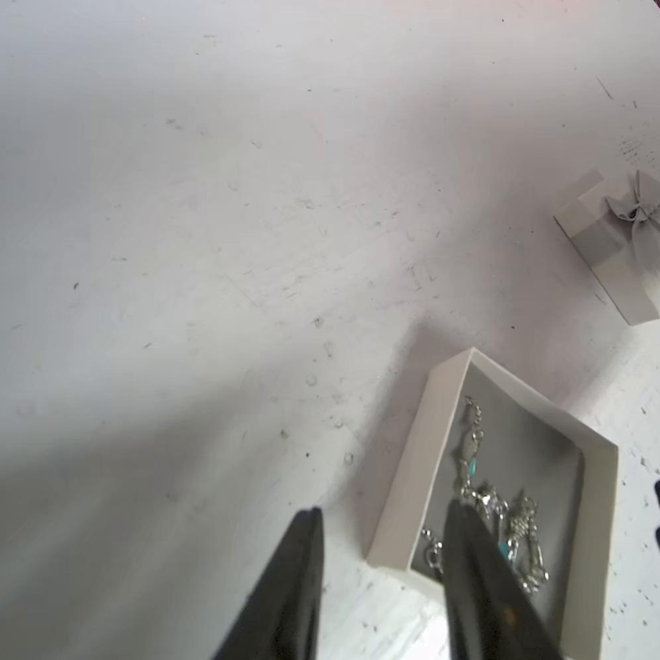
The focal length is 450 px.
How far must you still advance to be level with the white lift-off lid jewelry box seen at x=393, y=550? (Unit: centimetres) Still 2.7 centimetres.
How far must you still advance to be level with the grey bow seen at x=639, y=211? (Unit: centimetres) Still 18.2 centimetres.
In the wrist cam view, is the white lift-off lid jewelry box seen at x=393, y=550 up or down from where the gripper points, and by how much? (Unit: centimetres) Offset is 5.0 centimetres down.
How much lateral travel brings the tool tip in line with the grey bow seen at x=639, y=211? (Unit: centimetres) My estimate is 14.8 centimetres right.
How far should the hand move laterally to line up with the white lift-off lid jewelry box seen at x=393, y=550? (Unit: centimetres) Roughly 0.3 centimetres right for the white lift-off lid jewelry box seen at x=393, y=550.
